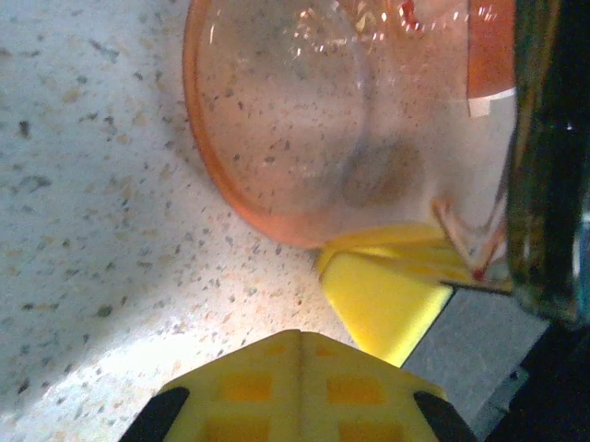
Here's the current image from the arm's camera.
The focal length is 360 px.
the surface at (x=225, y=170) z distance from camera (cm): 11.6
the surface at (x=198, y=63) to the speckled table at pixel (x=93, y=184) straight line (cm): 4.5
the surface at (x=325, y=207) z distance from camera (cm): 15.4
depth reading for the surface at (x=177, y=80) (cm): 10.0
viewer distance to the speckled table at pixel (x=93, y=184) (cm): 8.9
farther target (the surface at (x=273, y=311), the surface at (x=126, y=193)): surface at (x=273, y=311)
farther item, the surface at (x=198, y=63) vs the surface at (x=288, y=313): surface at (x=288, y=313)
